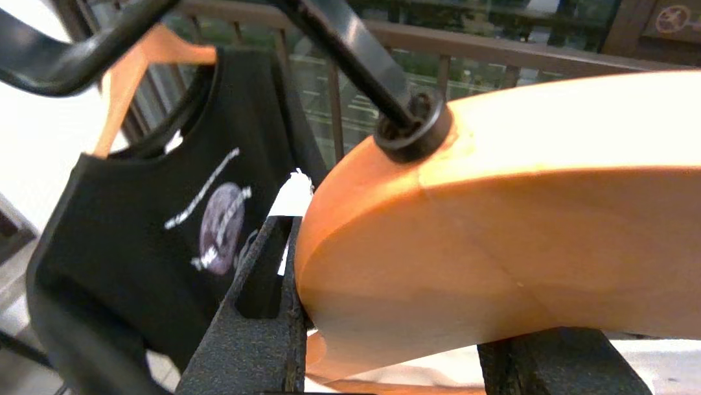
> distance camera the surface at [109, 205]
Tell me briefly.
418 millimetres.
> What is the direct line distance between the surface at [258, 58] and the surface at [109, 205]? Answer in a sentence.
I get 264 millimetres.
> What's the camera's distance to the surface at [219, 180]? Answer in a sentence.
It's 529 millimetres away.
